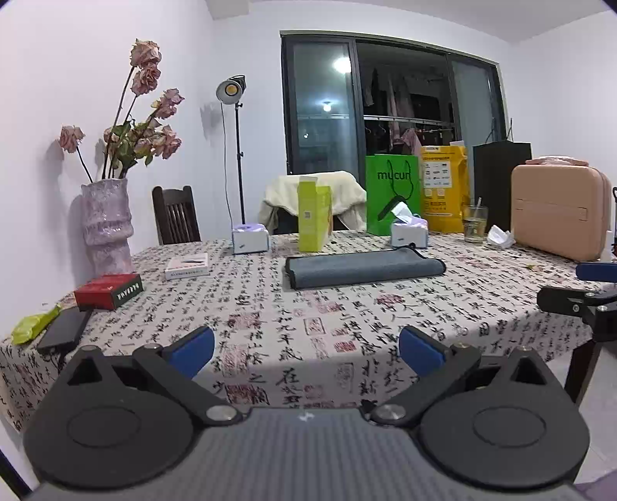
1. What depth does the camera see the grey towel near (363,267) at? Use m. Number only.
0.506
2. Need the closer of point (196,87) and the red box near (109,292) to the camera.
red box near (109,292)
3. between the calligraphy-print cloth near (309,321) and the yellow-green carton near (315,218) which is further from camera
yellow-green carton
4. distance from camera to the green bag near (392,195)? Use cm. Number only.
91.7
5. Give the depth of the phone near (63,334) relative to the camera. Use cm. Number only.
29.0
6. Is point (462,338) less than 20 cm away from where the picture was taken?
No
